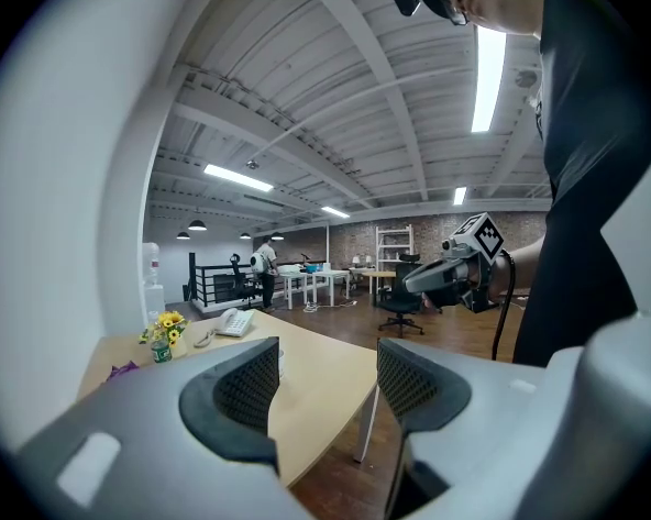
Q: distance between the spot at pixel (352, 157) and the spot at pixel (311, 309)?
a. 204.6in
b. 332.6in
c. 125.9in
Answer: c.
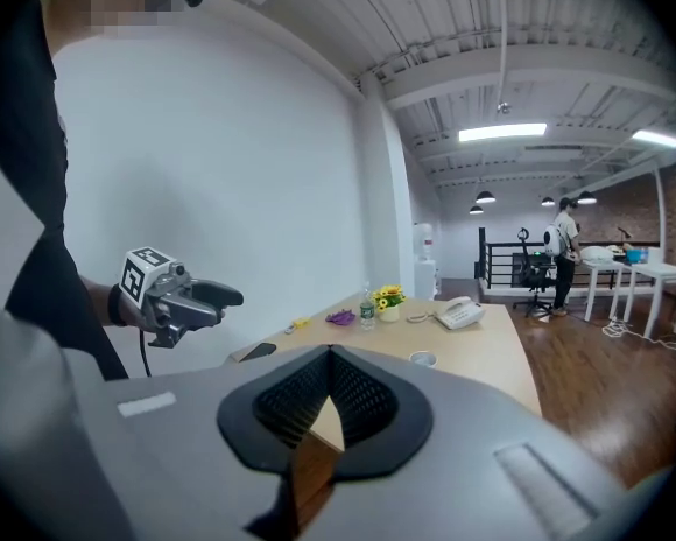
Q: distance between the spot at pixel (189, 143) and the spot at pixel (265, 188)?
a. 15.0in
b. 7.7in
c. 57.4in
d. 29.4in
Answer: a.
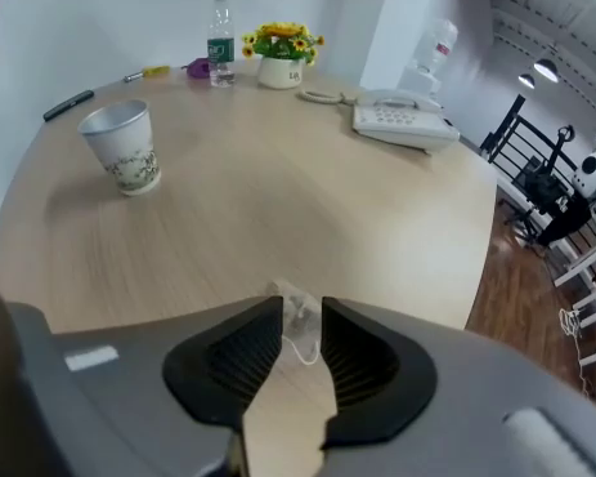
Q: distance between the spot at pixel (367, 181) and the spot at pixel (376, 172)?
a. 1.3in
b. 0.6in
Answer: a.
